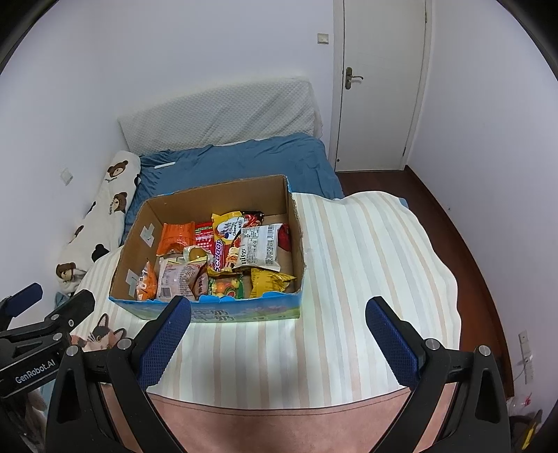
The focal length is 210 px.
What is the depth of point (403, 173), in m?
2.053
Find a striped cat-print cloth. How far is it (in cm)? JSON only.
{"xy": [367, 246], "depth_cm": 44.8}
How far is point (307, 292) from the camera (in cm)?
40.6
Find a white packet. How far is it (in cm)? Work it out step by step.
Location: (258, 241)
Endpoints: (239, 245), (277, 247)
Apparent size = sqrt((277 - 239)^2 + (247 - 245)^2) = 38 px
True size ≈ 7.5 cm
Distance from the camera = focal length * true size / apparent size = 210 * 7.5 / 38 = 41.4 cm
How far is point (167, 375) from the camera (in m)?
0.328
